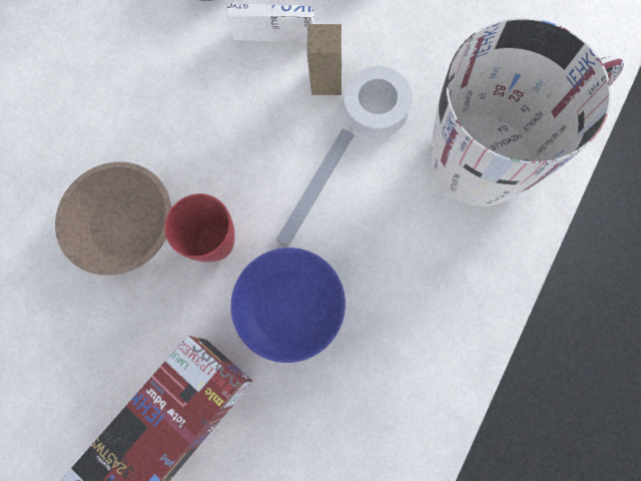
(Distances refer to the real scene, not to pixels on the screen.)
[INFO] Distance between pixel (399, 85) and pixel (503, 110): 86 mm
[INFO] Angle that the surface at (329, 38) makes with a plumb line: 90°
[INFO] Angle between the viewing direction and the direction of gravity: 14°
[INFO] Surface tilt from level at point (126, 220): 0°
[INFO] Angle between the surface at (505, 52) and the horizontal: 87°
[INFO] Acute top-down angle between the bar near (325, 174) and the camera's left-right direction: 61°
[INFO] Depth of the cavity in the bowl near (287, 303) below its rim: 21 mm
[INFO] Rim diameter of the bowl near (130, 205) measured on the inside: 82 mm
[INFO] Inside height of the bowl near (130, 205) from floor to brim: 19 mm
